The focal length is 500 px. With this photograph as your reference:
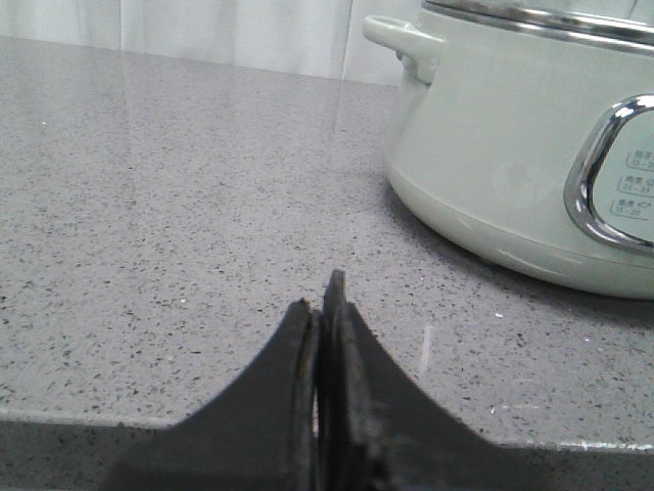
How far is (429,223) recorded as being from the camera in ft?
1.020

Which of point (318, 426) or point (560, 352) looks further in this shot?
point (560, 352)

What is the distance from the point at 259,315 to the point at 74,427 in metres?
0.087

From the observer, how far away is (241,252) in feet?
0.928

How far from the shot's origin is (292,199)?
0.354m

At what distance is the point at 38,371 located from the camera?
189mm

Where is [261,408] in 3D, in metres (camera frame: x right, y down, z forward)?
(-0.009, 0.026, 0.072)

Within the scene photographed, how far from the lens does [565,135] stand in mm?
238

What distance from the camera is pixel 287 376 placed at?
0.083 metres

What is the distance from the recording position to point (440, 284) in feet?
0.916

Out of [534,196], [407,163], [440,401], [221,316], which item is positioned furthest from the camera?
[407,163]

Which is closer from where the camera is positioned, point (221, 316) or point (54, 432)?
point (54, 432)

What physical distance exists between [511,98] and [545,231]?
6.9 cm

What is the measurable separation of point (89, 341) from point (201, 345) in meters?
0.045

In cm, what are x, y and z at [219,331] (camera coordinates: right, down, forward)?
(-4.8, 4.8, 22.1)

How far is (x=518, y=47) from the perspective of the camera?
0.792 feet

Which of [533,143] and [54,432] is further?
[533,143]

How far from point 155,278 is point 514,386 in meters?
0.174

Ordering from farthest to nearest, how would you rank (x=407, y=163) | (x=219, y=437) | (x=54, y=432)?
1. (x=407, y=163)
2. (x=54, y=432)
3. (x=219, y=437)

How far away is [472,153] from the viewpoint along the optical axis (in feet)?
0.884

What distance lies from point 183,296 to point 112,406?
0.069 metres

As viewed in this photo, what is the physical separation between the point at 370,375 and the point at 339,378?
11 mm

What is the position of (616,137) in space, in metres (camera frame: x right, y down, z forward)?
(0.129, -0.038, 0.226)
